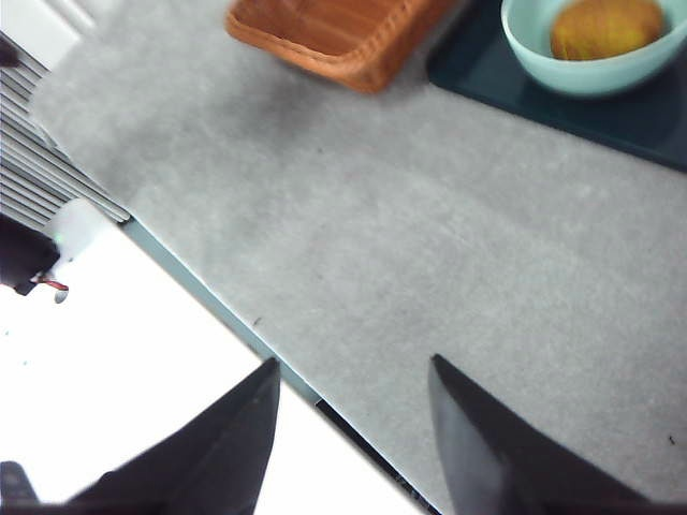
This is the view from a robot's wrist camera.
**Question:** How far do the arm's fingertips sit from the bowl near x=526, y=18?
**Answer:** I'd put it at 0.321 meters.

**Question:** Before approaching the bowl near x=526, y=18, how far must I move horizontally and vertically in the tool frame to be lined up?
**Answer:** Move 0.123 meters right and 0.104 meters up.

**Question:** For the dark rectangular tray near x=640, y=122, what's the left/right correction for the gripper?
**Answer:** Just about 0.189 meters right.

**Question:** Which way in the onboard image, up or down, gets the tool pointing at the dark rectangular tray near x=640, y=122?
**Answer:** Up.

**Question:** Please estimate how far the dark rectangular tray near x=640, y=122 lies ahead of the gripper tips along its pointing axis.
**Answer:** I'd say 0.226 meters.

